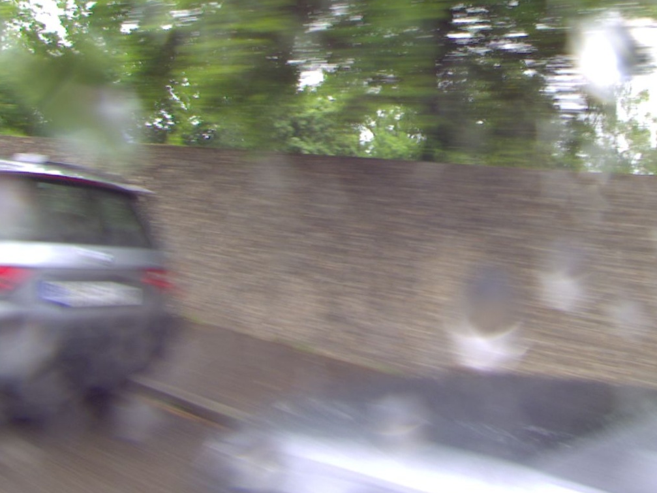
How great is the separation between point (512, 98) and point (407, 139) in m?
4.13

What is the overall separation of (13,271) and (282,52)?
3314mm

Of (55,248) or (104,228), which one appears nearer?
(55,248)

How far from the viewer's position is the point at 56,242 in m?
3.92

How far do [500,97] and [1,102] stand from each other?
9.30m

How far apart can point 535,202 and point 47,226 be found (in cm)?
404

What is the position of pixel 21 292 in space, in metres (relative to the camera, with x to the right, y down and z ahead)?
(-1.63, 0.24, 3.70)

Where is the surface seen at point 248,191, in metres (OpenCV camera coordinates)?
(-0.96, -0.66, 8.11)

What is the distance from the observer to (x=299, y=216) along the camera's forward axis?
7547 mm

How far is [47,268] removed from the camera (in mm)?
3822

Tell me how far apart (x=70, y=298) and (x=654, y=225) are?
14.6 ft

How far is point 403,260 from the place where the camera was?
6626 millimetres

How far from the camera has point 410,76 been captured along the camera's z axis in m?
4.67

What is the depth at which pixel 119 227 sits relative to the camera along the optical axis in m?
4.11

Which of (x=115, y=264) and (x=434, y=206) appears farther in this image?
(x=434, y=206)

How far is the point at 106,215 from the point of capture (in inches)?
166

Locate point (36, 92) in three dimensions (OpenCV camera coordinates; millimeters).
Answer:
(-5418, -2802, 12856)

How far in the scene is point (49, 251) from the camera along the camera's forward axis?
3868 mm

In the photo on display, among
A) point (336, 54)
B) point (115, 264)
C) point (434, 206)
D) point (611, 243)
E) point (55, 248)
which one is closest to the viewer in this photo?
point (55, 248)

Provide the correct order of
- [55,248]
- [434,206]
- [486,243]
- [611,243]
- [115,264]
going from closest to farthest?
[55,248], [115,264], [611,243], [486,243], [434,206]

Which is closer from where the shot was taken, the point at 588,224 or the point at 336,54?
the point at 336,54

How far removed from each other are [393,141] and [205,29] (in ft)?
160

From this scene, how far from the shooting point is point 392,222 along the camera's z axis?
6789 millimetres
